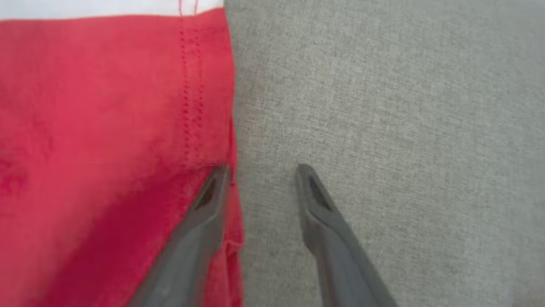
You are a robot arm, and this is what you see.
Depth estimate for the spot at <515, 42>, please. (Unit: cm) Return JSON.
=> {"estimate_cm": 13.8}
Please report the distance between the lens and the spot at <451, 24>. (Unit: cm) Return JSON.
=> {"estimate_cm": 13.3}
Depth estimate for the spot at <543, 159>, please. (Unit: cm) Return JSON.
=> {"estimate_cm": 12.8}
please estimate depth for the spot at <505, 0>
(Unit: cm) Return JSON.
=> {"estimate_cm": 14.4}
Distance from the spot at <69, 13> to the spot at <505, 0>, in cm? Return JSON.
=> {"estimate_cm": 21.1}
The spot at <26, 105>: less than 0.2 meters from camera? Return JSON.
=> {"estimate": true}
